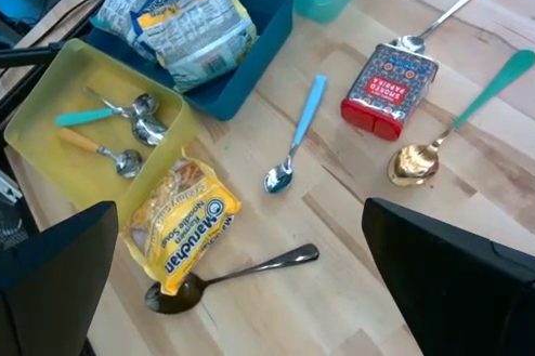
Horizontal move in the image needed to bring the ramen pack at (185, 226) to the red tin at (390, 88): right.
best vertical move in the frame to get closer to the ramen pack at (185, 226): down
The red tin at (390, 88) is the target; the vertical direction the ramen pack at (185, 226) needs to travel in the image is up.
